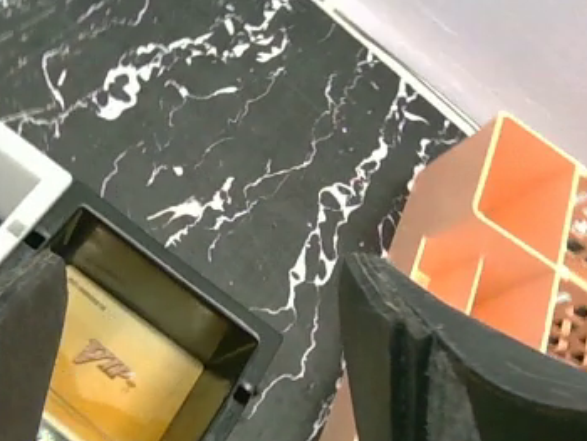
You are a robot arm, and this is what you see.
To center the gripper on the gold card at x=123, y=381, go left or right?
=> left
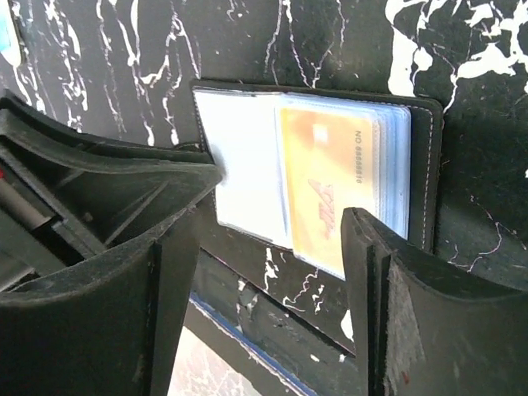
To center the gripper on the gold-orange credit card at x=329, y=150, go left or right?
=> right
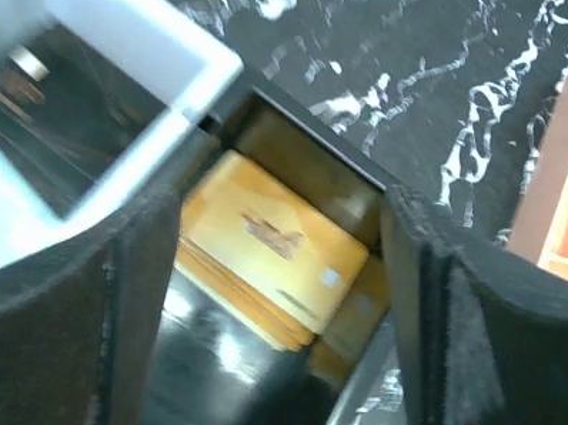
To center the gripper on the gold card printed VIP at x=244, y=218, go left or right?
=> left
